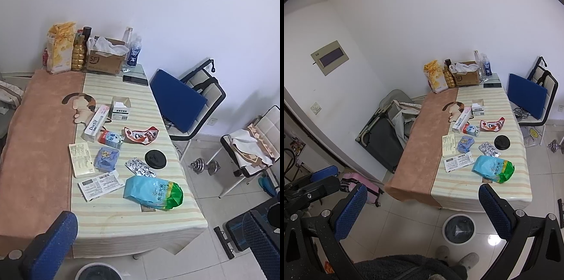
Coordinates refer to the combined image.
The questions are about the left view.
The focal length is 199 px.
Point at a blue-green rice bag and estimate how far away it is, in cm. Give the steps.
Location: (155, 193)
Opposite edges: (124, 186), (183, 199)
Span in pixels = √((183 − 124)² + (199 − 186)²) = 60 px
True span ≈ 20.2 cm
Distance from the camera = focal length × true span ÷ span in pixels = 199 × 20.2 ÷ 60 = 67.0 cm
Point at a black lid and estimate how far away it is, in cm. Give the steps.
Location: (155, 158)
Opposite edges: (144, 159), (166, 159)
Span in pixels = 166 − 144 = 22 px
True span ≈ 9.1 cm
Distance from the camera = focal length × true span ÷ span in pixels = 199 × 9.1 ÷ 22 = 82.3 cm
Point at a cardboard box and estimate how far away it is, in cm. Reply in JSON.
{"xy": [106, 59], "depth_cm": 102.0}
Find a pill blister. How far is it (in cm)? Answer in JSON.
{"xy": [140, 168], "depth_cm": 76.6}
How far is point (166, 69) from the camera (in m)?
1.50
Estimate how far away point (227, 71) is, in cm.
161.5
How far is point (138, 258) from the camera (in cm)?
119.9
